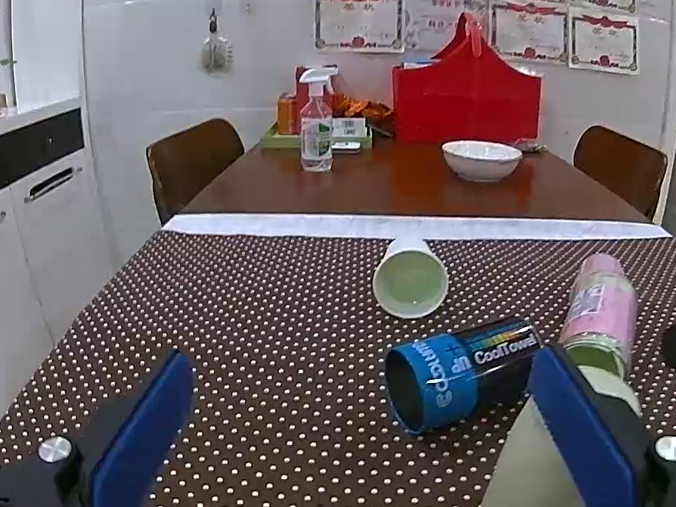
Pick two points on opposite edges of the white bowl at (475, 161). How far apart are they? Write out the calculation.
Actual size ≈ 14.9 cm
Opposite edges: (446, 161), (519, 161)
Size in the image = 519 - 446 = 73 px
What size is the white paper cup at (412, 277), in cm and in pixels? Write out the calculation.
Actual size ≈ 7.8 cm
Opposite edges: (393, 315), (429, 248)
Size in the image = √((429 - 393)² + (315 - 248)²) = 76 px
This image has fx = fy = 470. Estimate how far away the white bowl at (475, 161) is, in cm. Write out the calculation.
Distance from the camera = focal length · actual size / size in the image = 470 · 14.9 / 73 = 95.9 cm
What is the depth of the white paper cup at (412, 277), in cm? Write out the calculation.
Distance from the camera = focal length · actual size / size in the image = 470 · 7.8 / 76 = 48.2 cm
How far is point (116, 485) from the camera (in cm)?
6.8
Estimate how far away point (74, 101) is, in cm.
136.8
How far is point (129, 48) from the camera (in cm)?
136.9
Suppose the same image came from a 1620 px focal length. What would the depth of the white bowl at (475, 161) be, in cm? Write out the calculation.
Distance from the camera = focal length · actual size / size in the image = 1620 · 14.9 / 73 = 330.7 cm
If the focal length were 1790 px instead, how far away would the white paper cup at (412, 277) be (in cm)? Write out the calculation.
Distance from the camera = focal length · actual size / size in the image = 1790 · 7.8 / 76 = 183.7 cm
